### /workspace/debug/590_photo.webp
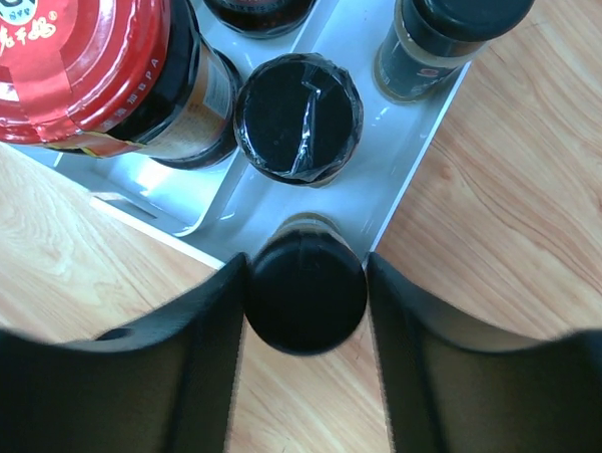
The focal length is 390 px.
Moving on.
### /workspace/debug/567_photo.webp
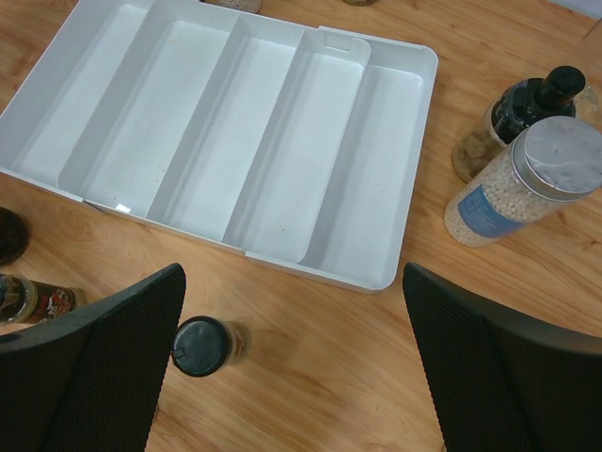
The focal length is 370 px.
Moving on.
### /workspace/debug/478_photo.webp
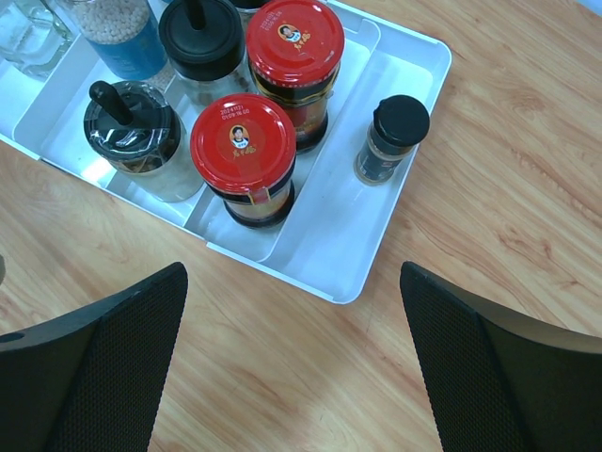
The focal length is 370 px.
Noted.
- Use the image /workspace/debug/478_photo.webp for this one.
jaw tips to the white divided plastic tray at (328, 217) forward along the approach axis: 15.6cm
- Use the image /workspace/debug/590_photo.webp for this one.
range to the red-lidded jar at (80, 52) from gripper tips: 9.8cm
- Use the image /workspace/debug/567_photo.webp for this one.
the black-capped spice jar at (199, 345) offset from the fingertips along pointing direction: 1.8cm
